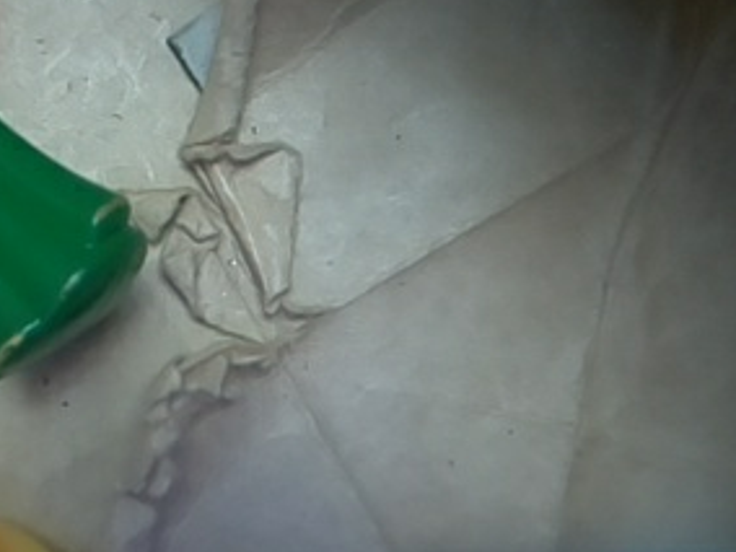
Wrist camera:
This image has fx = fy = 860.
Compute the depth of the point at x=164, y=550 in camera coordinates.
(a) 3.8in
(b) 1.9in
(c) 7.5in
a
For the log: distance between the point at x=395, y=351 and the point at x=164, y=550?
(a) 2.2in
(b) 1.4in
b
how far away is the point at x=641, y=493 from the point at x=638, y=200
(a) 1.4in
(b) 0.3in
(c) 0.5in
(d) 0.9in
a
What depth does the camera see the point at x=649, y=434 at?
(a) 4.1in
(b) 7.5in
a
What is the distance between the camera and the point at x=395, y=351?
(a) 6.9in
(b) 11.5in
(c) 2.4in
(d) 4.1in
d
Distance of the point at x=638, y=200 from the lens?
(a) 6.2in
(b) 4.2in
b
